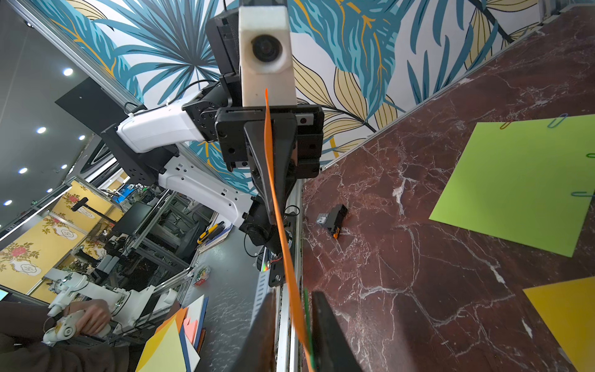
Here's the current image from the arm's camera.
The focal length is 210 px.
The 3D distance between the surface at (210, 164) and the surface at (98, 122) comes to 397 millimetres.
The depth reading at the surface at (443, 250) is 312 millimetres.
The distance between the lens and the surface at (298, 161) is 217 millimetres.
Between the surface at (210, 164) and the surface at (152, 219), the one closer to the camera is the surface at (210, 164).
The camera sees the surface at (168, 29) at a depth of 559 millimetres.
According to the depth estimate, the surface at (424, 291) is 297 millimetres from the camera.
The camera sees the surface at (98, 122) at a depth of 731 millimetres.
